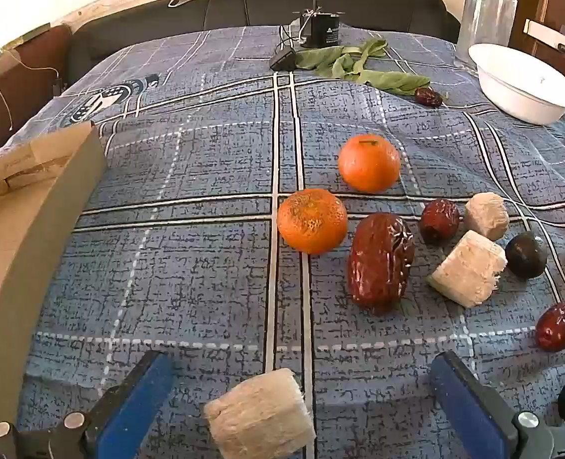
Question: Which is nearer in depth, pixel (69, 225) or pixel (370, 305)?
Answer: pixel (370, 305)

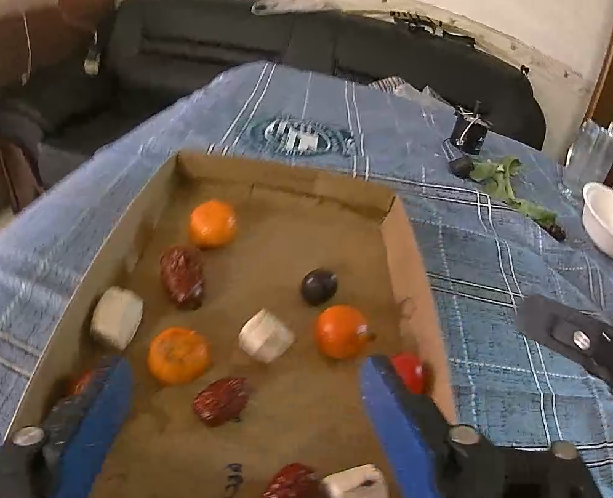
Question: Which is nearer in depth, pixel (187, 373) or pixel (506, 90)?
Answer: pixel (187, 373)

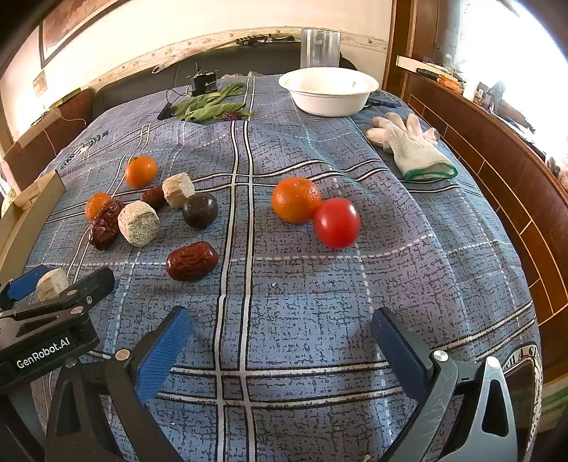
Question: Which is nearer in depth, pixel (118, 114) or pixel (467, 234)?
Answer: pixel (467, 234)

